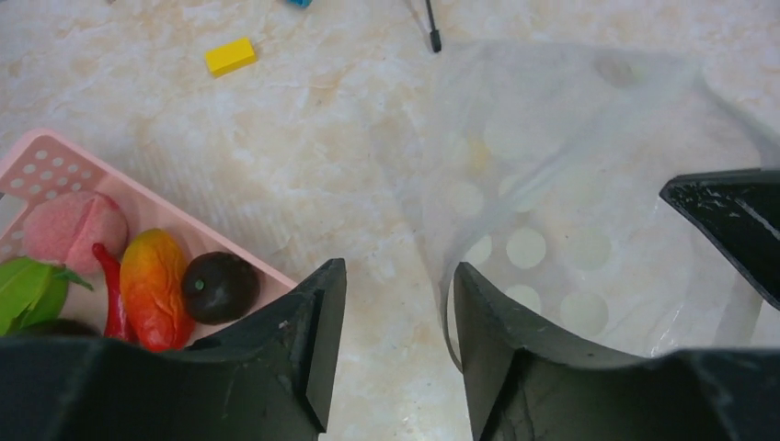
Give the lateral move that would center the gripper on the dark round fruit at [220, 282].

Left: 0.143 m.

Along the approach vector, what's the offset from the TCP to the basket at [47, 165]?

Approx. 0.172 m.

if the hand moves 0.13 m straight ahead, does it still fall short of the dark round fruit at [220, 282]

No.

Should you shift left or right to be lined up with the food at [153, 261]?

Left.

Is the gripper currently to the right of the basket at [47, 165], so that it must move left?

Yes.

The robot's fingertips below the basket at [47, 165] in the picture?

Yes.

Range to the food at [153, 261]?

Approx. 0.334 m.

